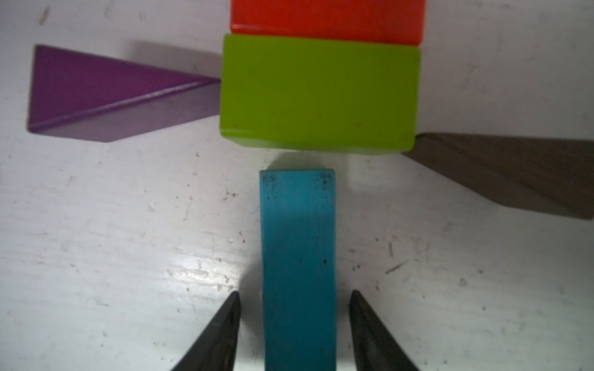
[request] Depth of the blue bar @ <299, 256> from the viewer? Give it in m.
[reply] 0.082 meters
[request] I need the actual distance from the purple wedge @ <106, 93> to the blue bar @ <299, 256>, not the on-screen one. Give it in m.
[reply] 0.082 meters
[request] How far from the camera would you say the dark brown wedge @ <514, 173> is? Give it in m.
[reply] 0.067 meters
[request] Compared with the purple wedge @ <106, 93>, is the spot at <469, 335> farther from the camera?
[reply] Yes
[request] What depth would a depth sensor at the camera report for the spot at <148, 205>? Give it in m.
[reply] 0.095 meters
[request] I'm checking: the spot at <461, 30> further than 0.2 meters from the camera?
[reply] No
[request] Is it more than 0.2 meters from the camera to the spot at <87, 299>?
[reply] No
